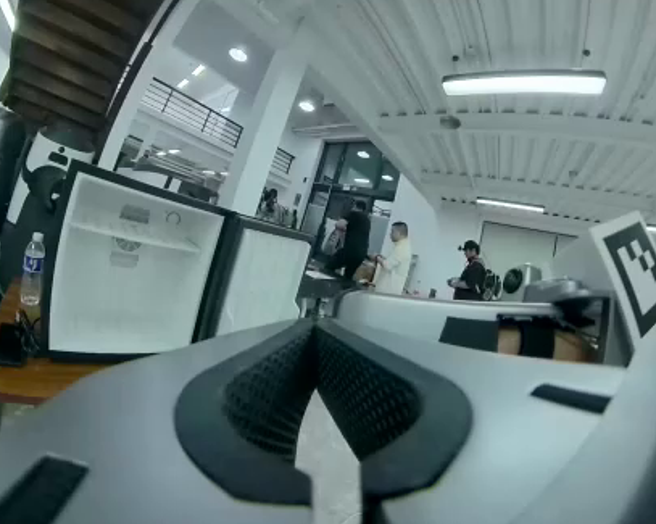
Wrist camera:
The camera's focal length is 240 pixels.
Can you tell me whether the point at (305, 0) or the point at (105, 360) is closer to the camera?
The point at (105, 360)
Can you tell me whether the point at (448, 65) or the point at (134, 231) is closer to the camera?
The point at (134, 231)
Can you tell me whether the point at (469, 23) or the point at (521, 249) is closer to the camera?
The point at (469, 23)
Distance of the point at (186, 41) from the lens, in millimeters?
Approximately 3392 mm
